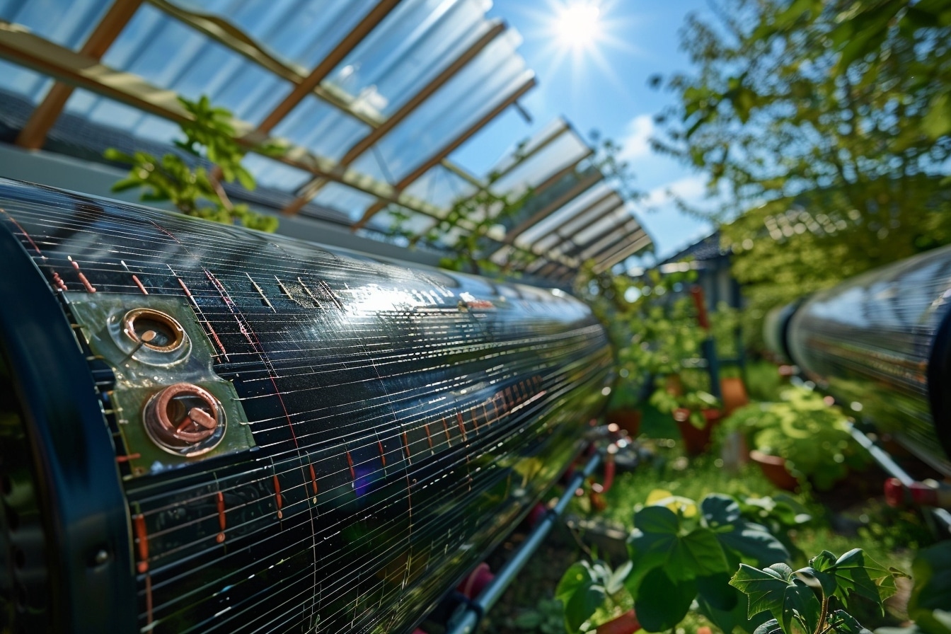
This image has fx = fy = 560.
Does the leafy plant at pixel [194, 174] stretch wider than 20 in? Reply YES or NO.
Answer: NO.
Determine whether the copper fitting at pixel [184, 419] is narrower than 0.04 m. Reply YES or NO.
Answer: NO.
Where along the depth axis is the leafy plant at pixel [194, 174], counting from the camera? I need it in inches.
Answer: 44 in, roughly.
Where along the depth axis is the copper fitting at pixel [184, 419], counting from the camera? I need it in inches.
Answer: 17 in, roughly.
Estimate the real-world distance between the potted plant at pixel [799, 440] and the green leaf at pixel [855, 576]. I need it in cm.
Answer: That's roughly 123 cm.
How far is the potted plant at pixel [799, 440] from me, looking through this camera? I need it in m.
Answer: Around 1.59 m.
